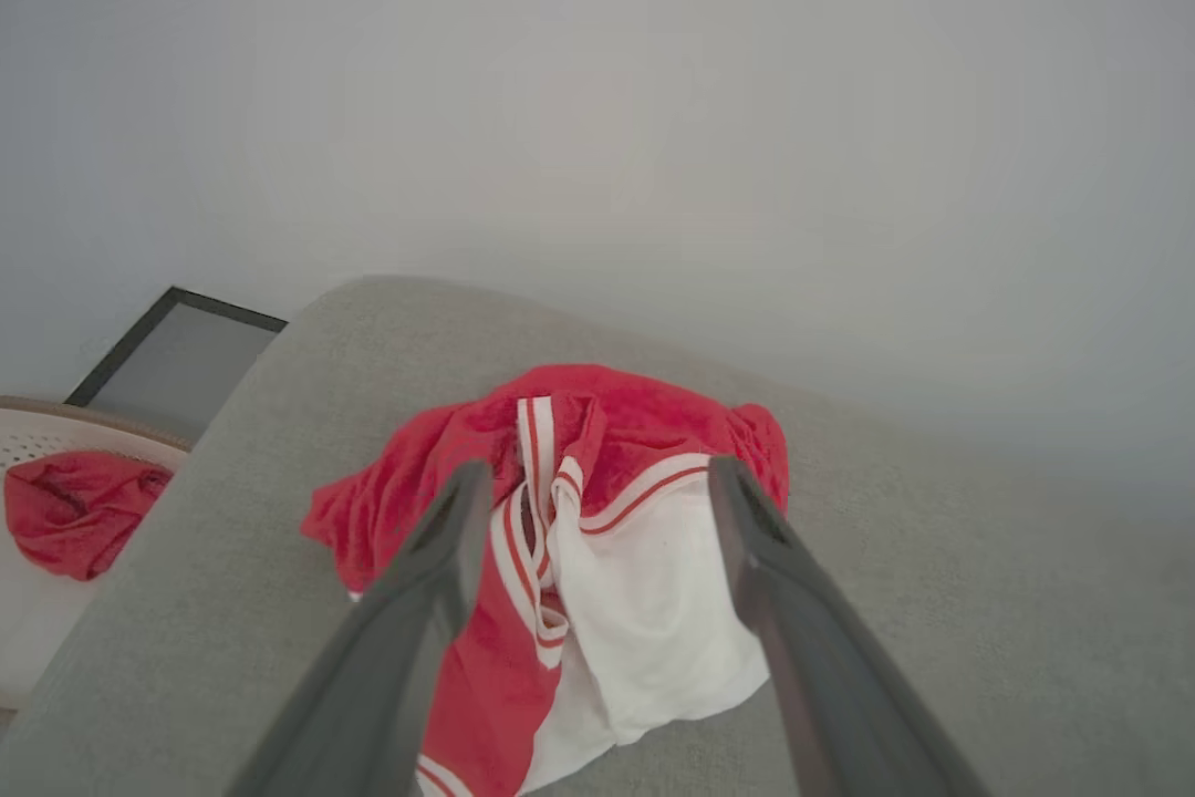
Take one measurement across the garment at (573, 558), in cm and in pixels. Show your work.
True size ≈ 15.9 cm
Endpoints: (502, 387), (644, 729)
Apparent size = √((644 - 502)² + (729 - 387)²) = 370 px
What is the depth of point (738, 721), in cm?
25.2
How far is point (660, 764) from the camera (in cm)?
23.7
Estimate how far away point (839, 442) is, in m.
0.365
